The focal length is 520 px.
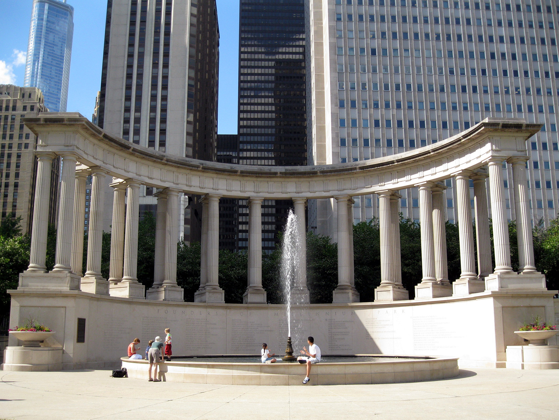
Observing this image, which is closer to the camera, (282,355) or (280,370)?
(280,370)

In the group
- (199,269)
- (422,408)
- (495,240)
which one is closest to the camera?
(422,408)

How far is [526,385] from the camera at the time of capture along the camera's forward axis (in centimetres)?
2488

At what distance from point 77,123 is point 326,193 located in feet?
82.6

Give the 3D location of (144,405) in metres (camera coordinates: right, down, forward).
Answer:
(-4.84, 7.00, 18.69)

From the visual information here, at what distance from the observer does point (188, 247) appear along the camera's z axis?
261 ft

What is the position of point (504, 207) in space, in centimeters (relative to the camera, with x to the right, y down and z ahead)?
(1759, -23, 4075)

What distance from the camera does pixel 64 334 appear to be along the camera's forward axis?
36.8 metres

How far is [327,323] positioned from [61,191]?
26.5 m

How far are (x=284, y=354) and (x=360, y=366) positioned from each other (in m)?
21.7

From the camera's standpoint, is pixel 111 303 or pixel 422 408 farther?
pixel 111 303

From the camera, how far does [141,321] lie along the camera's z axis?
148 ft

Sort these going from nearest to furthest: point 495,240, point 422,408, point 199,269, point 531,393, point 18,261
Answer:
point 422,408 < point 531,393 < point 495,240 < point 18,261 < point 199,269

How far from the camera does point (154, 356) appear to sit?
2678cm

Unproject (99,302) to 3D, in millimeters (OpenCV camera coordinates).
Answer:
(-14230, 7345, 41188)

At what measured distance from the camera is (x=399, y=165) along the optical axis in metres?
50.2

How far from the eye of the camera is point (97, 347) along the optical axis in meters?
40.3

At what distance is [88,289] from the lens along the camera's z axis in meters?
42.0

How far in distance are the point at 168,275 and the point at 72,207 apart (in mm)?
11970

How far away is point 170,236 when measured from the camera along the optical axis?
49.5 m

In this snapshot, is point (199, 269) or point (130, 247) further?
point (199, 269)

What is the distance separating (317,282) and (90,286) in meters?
33.9

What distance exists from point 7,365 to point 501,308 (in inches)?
1353
